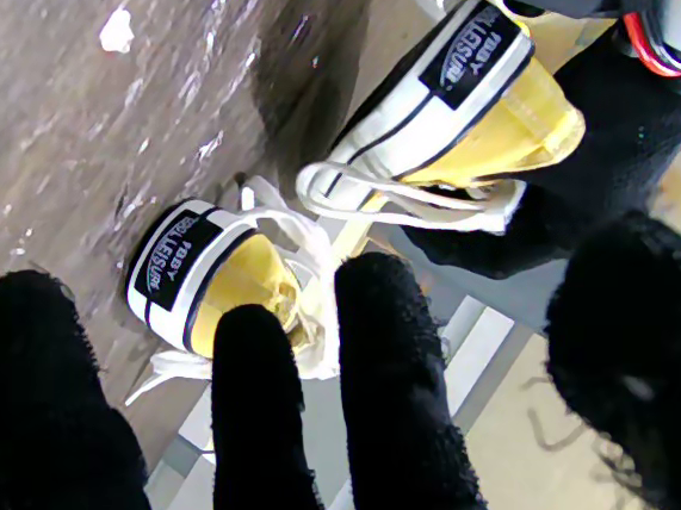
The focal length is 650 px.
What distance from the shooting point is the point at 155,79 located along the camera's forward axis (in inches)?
8.68

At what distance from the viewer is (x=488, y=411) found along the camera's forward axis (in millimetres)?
559

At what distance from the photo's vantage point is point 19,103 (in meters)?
0.160

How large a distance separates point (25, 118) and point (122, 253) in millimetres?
112

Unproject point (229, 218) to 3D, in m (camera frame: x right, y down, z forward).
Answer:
(-0.049, -0.016, 0.282)

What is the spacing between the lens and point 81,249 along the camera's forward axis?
0.236 meters

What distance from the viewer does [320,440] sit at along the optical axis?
56.3 cm

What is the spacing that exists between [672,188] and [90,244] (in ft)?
1.600

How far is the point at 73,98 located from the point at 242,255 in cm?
10.8

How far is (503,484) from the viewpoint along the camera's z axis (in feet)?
1.801

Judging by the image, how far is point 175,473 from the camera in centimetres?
54.0

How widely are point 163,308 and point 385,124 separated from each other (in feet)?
0.401

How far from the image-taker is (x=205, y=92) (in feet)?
0.867

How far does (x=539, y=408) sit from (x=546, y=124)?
0.341 meters

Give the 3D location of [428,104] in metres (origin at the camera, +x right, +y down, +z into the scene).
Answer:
(0.033, -0.060, 0.276)

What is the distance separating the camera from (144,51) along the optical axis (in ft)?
0.670

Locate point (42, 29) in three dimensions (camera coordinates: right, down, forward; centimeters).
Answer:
(-7.3, -5.6, 15.4)
